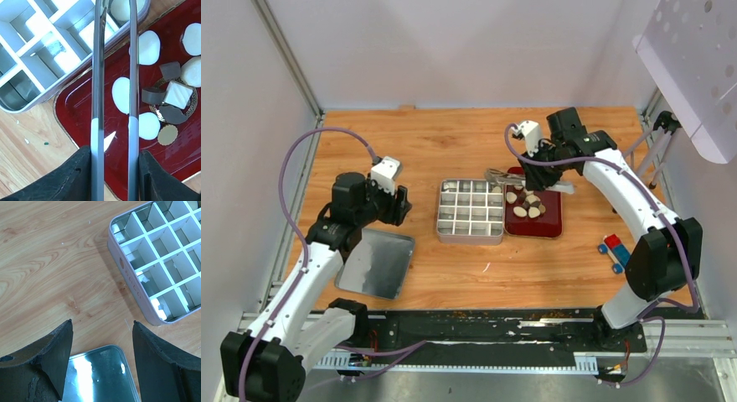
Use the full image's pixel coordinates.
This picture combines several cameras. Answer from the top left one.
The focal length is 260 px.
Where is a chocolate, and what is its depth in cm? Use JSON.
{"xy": [194, 70], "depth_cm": 27.0}
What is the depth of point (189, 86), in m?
0.281
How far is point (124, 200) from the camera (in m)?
0.317
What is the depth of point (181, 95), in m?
0.278
